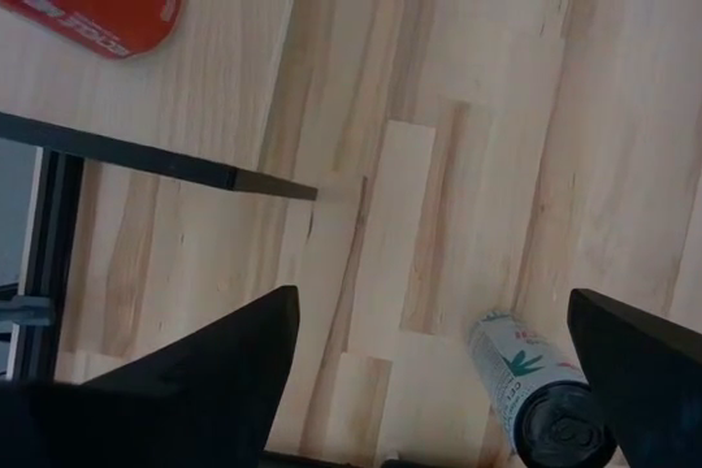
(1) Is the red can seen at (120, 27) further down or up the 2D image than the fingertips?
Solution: Up.
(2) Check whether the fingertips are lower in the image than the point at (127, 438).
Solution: No.
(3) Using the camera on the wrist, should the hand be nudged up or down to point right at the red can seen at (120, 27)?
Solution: Up.
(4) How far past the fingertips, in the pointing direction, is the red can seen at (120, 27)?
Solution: 10.5 centimetres.
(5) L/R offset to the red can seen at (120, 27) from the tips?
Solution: 13.6 centimetres left.
